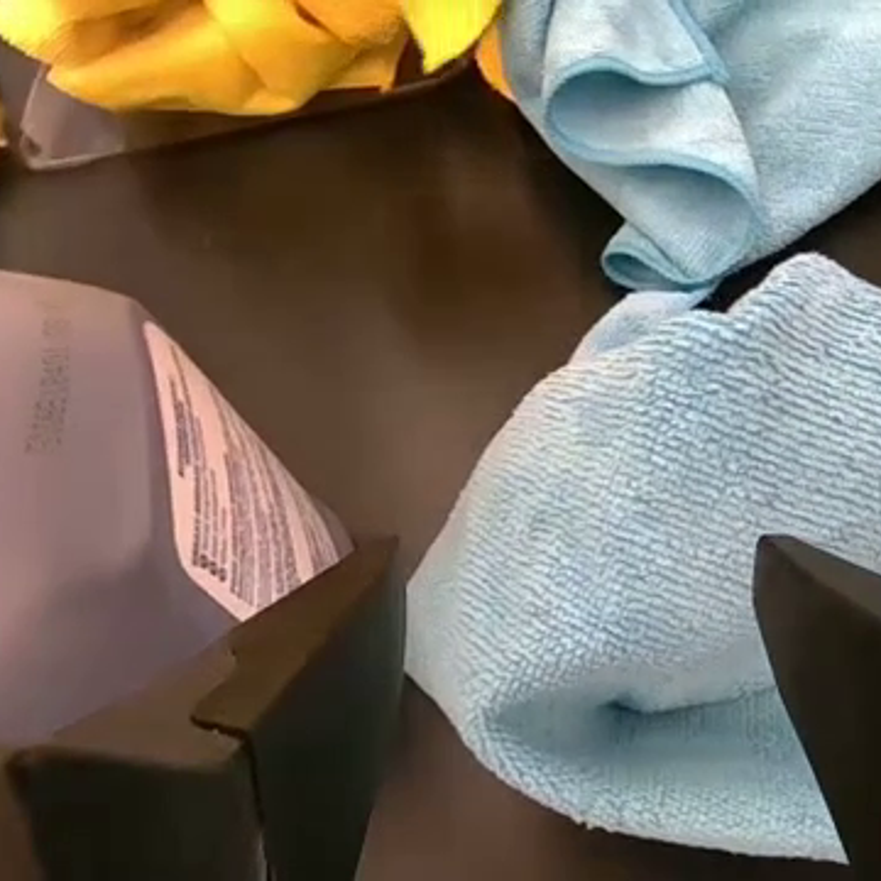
wrist frame vert delta from the gripper axis to the teal towel @ [813, 417]: up 7 mm
TCP line-up move for the yellow cloth @ [233, 57]: left 126 mm, up 97 mm
the bottle forward distance from tips along the gripper's pointing direction: 14 mm
tool-frame planar TCP move to the bottle: left 86 mm, up 4 mm
the teal towel @ [813, 417] along-axis offset from the gripper tips: 55 mm
L/R of the teal towel @ [813, 417] w.r.t. gripper: right
the yellow cloth @ [233, 57] ahead of fingertips along the gripper's pointing direction: 270 mm
